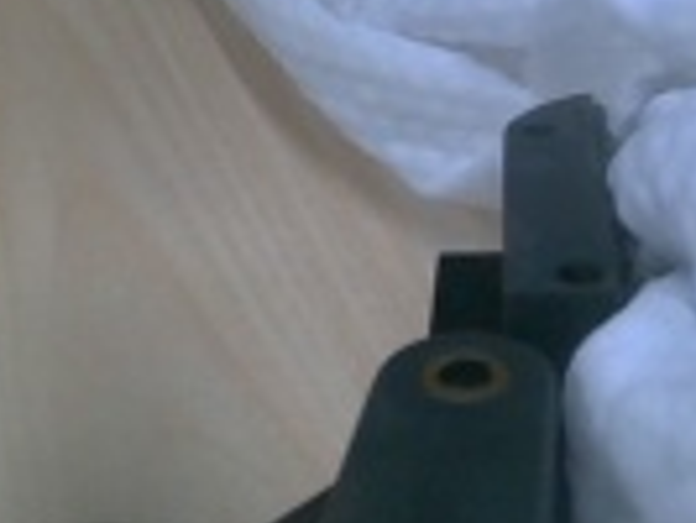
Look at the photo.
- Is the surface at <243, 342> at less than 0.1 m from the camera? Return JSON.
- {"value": false}
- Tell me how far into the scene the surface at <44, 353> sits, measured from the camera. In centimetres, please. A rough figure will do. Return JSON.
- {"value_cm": 15}
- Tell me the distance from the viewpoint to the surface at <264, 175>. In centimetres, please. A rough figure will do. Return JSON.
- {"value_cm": 16}
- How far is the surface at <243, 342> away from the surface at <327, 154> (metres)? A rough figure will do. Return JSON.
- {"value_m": 0.03}
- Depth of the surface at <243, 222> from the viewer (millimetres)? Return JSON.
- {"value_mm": 154}
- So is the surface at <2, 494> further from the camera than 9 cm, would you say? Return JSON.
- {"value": true}
